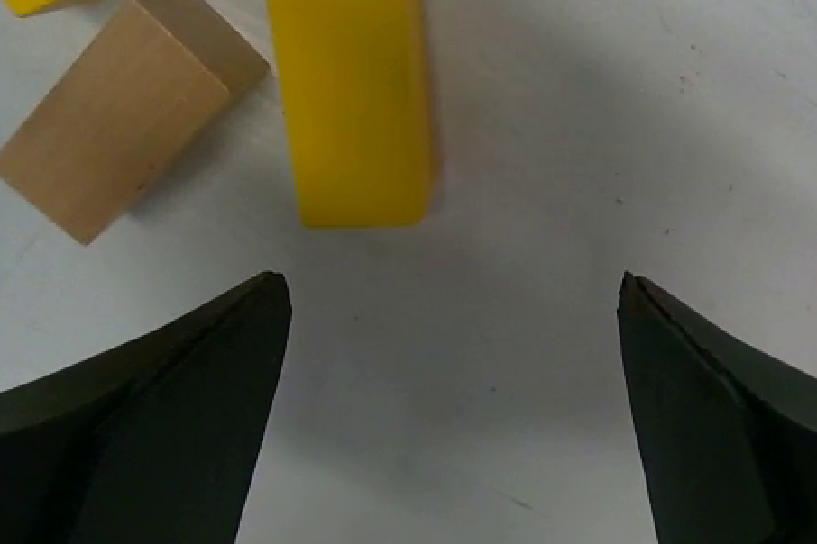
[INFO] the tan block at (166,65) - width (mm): 25
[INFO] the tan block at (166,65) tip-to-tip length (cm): 5.4
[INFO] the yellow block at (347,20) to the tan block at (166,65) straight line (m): 0.036
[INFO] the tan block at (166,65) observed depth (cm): 13.1
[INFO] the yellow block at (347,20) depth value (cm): 12.7
